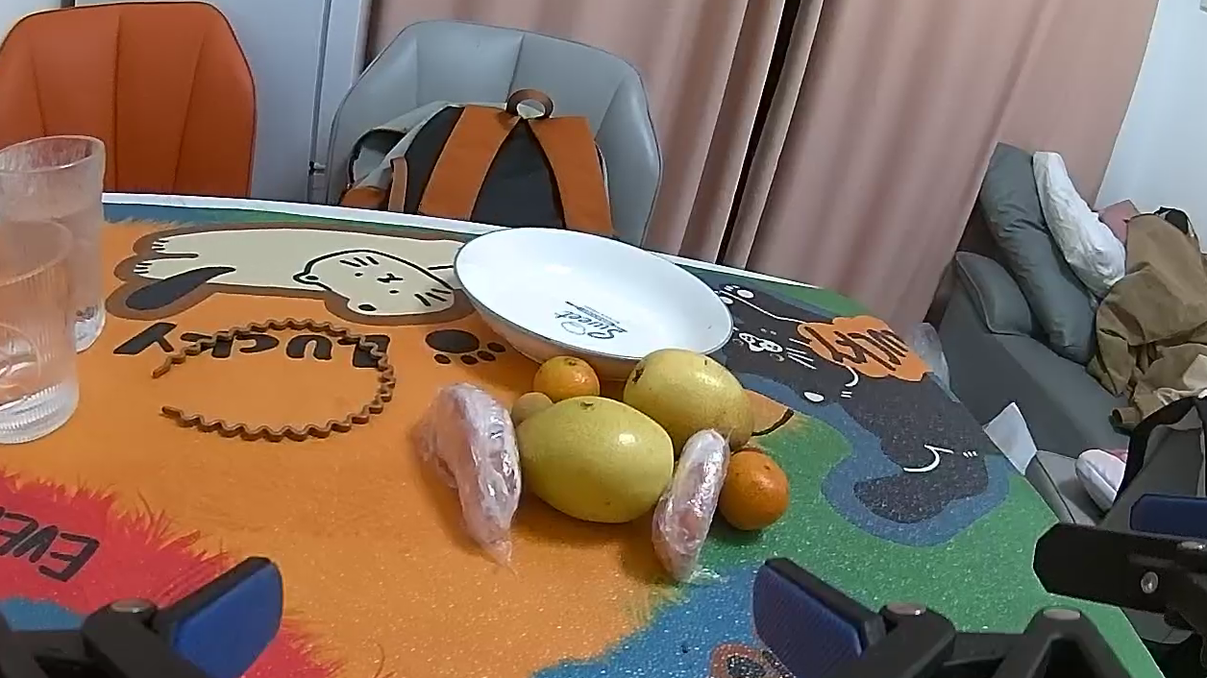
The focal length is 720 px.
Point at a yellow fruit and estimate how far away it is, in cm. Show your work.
Position in the image: (595, 457)
Endpoints: (521, 460), (673, 460)
Apparent size = 673 - 521 = 152 px
Real size ≈ 7.6 cm
Distance from the camera = focal length · real size / apparent size = 720 · 7.6 / 152 = 36.0 cm
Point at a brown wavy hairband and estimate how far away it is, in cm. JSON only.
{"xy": [371, 409], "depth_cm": 40.8}
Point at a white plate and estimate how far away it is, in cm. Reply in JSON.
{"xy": [557, 292], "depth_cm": 57.2}
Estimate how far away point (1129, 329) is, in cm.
155.8
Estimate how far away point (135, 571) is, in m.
0.277
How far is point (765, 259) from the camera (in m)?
1.902
